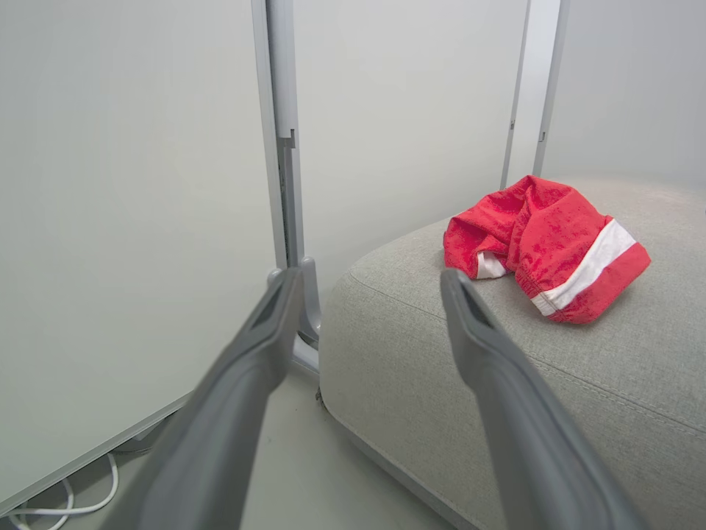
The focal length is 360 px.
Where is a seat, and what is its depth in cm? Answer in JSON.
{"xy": [701, 381], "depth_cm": 27.7}
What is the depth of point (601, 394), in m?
0.292
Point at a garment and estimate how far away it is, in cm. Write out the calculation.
Position in the image: (534, 232)
Edge pixels: (471, 207), (626, 286)
Size in pixels = sqrt((626 - 471)^2 + (286 - 207)^2) = 174 px
Real size: about 18.2 cm
Distance from the camera = focal length * real size / size in pixels = 360 * 18.2 / 174 = 37.7 cm
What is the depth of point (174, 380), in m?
0.594
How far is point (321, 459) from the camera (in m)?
0.601
